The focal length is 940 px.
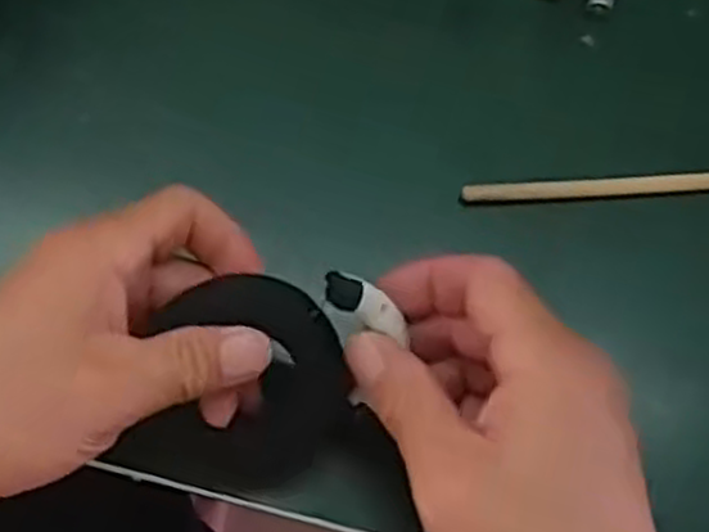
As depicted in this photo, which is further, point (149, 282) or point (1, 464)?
point (149, 282)

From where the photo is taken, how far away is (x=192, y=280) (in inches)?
13.27

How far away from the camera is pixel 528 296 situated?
31.3 centimetres

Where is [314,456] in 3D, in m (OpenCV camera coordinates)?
(-0.018, 0.079, 0.397)

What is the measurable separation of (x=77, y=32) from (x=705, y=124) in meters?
0.291

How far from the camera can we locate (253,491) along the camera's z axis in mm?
390

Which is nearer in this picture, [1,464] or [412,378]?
[1,464]

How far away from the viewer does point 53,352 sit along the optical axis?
0.288 meters

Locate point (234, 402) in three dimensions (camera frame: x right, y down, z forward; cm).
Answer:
(-4.3, 4.9, 33.7)

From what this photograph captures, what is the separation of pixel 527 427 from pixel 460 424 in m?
0.024

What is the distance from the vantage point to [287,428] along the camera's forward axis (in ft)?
1.289

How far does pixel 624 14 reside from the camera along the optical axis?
0.440 m

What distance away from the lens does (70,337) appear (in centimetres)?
29.2

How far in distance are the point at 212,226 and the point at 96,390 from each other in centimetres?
7.3

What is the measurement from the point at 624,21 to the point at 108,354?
0.284 meters

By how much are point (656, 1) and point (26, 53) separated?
29.4 cm

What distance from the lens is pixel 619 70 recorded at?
435mm

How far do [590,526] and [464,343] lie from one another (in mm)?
80

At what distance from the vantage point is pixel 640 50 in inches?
17.18

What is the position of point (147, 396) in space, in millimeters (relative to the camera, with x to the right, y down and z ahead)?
(-68, 42, 304)
